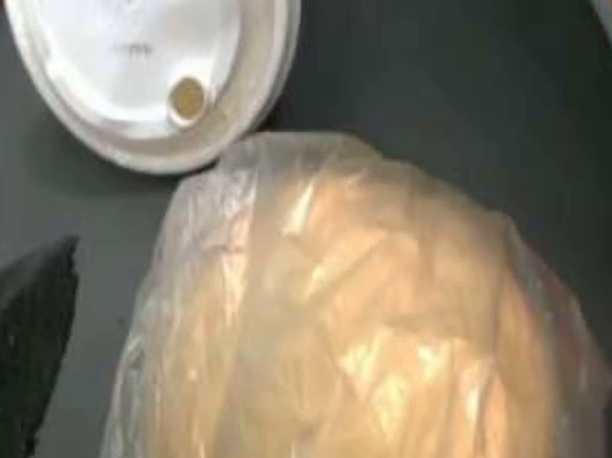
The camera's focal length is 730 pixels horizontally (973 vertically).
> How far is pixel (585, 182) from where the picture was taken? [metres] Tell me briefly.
In camera coordinates, pixel (585, 182) has a depth of 0.198 metres.
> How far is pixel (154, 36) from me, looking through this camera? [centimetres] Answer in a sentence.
In this image, the depth of pixel (154, 36) is roughly 21.2 centimetres.
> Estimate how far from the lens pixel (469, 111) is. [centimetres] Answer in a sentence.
In this image, the depth of pixel (469, 111) is roughly 22.9 centimetres.
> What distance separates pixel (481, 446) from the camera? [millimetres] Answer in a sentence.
Relative to the camera, pixel (481, 446) sits at a depth of 106 millimetres.
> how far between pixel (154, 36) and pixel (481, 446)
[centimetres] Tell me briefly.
Between pixel (154, 36) and pixel (481, 446), the distance is 14.3 centimetres.
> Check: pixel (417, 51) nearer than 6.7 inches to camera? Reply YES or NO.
NO
